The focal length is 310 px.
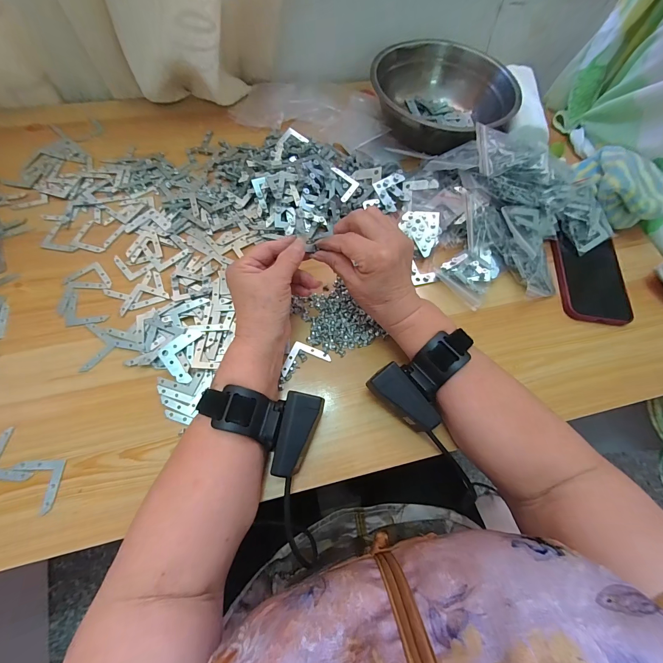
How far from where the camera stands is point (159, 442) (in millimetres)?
300

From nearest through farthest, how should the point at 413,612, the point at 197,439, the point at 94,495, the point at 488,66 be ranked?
1. the point at 413,612
2. the point at 197,439
3. the point at 94,495
4. the point at 488,66

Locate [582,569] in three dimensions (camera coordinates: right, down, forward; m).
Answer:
(0.136, 0.129, 0.171)

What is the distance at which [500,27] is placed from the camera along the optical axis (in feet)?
1.769

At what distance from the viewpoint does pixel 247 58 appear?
50.8 cm

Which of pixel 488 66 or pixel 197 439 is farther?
pixel 488 66

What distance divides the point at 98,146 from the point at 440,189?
0.495m

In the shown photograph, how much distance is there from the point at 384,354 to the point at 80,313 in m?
0.338

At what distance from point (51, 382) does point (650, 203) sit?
71.2 cm

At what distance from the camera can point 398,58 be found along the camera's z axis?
1.638 feet

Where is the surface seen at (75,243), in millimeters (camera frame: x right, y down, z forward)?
(-315, -108, 388)

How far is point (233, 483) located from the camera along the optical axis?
23.9 centimetres

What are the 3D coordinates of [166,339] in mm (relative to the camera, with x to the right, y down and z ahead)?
(-173, 9, 330)

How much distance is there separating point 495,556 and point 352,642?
8.9 centimetres

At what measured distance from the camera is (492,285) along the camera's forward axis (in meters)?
0.397

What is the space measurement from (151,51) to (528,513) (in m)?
0.683

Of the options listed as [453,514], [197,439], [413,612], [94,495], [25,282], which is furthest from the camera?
[453,514]

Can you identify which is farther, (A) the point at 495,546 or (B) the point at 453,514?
(B) the point at 453,514

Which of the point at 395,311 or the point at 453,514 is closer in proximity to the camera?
the point at 395,311

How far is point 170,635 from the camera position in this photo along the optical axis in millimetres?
186

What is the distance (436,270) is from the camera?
38.2 cm

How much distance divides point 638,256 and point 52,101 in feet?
3.027

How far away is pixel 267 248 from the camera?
296mm
